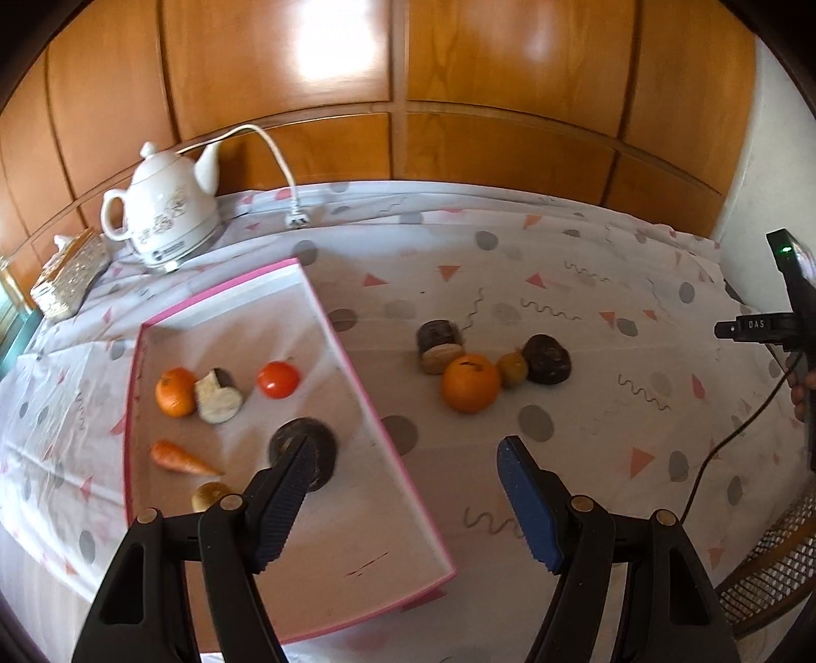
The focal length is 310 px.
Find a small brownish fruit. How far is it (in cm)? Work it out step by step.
Position in the image: (513, 369)
Opposite edges: (508, 353), (518, 385)
Span in pixels = √((518 − 508)² + (385 − 353)²) = 34 px
Actual span ≈ 2.5 cm
Depth = focal length × actual span / span in pixels = 310 × 2.5 / 34 = 22.8 cm
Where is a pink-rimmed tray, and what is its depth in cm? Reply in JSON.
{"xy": [357, 451], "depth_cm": 19.6}
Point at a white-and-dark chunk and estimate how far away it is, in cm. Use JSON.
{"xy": [219, 397], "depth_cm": 19.0}
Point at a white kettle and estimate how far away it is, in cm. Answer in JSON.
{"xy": [162, 225], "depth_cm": 30.6}
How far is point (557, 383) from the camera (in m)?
0.233
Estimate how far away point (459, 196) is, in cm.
42.8
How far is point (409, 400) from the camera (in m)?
0.227
